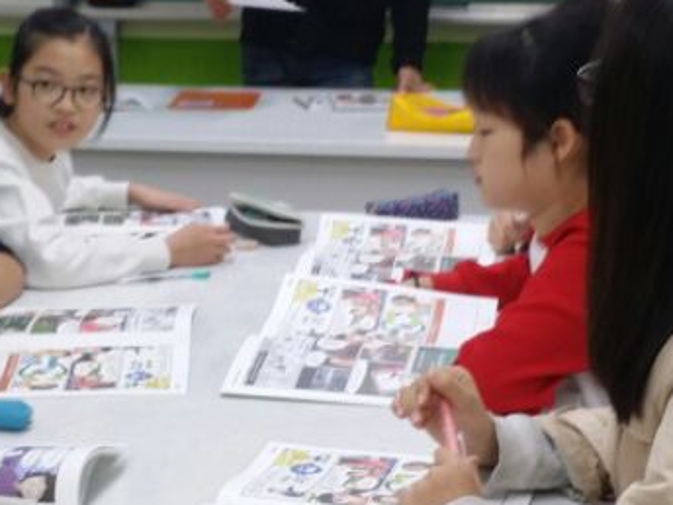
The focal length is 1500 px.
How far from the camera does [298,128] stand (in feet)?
10.9

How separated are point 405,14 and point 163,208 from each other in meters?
1.60

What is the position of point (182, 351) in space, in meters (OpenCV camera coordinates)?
(-0.18, 0.11, 1.75)

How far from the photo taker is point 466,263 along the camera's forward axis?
2097 mm

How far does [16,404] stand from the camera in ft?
5.02

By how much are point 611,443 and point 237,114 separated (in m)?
2.24

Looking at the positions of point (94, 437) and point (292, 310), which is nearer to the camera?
point (94, 437)

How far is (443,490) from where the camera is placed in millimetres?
1250

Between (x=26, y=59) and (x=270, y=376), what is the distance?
88 cm

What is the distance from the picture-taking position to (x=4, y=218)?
2.15 m

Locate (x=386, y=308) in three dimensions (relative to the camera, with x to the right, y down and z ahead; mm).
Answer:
(63, 70, 1908)

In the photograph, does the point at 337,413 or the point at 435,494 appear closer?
the point at 435,494

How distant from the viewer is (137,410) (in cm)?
158

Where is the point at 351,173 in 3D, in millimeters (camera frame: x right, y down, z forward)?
(31, -170, 3213)

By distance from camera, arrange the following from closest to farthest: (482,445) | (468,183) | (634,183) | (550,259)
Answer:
(634,183) < (482,445) < (550,259) < (468,183)

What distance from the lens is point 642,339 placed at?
3.90 feet

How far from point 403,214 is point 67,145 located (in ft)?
1.89

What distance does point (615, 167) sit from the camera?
1.17 meters

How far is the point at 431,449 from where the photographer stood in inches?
58.5

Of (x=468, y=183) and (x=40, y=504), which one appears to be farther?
(x=468, y=183)

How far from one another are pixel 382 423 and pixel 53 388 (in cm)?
37

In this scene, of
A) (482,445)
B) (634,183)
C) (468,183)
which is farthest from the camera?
(468,183)

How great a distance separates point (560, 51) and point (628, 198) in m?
0.52
